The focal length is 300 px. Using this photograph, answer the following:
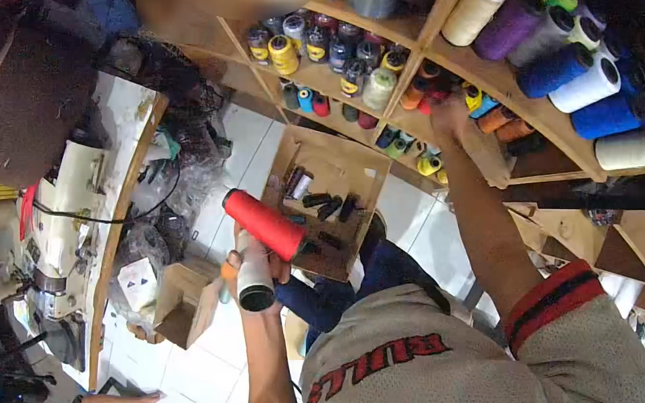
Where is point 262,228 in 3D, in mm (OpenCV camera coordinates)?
(-71, 31, 350)

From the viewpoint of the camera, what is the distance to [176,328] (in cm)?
112.9

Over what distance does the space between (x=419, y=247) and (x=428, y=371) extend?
1.13m

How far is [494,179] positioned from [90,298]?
1.11 m

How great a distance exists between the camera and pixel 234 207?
35.3cm

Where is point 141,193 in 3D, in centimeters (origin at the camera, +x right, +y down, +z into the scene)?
(-76.4, -5.2, 110.9)

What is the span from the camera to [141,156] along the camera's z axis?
62.4cm

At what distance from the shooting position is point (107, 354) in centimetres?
136.9

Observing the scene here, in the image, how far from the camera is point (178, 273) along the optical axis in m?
1.14

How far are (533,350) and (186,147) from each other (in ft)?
3.98

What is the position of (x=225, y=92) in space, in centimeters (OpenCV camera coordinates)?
(-45.4, -51.9, 129.7)

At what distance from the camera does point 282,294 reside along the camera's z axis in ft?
1.20

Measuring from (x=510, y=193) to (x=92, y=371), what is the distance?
4.409ft

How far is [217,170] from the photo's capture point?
1288mm

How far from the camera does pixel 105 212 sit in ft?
1.96

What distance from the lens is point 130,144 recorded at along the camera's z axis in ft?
1.96
